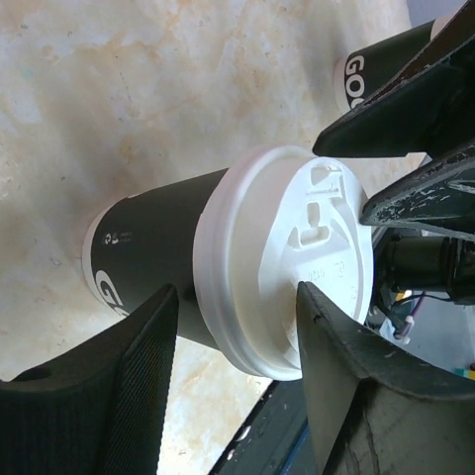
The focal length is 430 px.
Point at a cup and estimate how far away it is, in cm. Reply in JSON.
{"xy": [248, 230], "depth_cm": 13.6}
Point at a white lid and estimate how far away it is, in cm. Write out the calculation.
Location: (280, 235)
Edge pixels: (283, 146), (283, 379)
Apparent span = 379 - 146 = 233 px
Real span ≈ 8.2 cm
Distance = focal length * real span / apparent span = 430 * 8.2 / 233 = 15.1 cm
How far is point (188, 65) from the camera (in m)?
0.269
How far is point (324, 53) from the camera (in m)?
0.400
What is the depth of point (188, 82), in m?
0.269
